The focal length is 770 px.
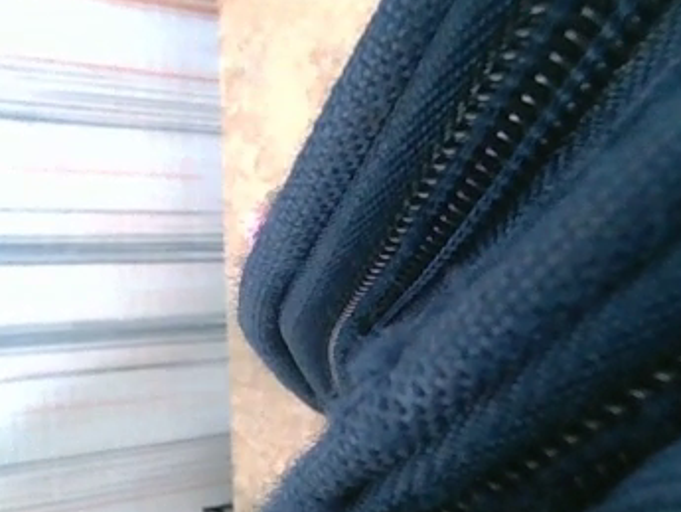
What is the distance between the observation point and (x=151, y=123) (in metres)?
0.71

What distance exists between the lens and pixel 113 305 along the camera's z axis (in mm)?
699

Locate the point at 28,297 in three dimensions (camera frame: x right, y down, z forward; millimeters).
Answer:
(-259, 36, 664)

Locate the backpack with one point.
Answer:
(660, 254)

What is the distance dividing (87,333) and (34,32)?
0.25 meters

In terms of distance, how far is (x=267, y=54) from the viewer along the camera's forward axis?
0.59 meters

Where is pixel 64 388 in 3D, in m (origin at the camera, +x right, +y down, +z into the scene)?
(-0.239, 0.116, 0.681)

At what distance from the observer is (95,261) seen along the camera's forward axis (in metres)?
0.69

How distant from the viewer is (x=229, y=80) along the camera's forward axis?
25.78 inches

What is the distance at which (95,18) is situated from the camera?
0.68m

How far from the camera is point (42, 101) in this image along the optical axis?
66.5 cm

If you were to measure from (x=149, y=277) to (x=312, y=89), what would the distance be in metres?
0.27

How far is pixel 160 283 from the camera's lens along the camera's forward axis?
2.354 ft

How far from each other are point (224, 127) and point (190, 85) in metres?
0.08

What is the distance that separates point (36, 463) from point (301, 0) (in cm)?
44.1
